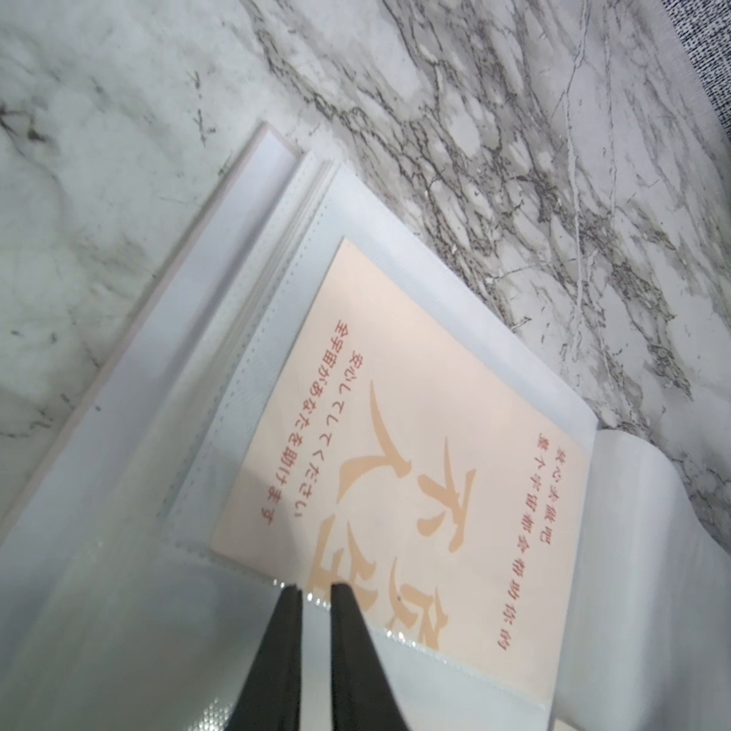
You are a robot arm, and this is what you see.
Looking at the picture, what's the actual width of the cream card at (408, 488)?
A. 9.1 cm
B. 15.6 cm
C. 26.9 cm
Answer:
A. 9.1 cm
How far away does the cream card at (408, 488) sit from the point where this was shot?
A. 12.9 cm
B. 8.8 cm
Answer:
A. 12.9 cm
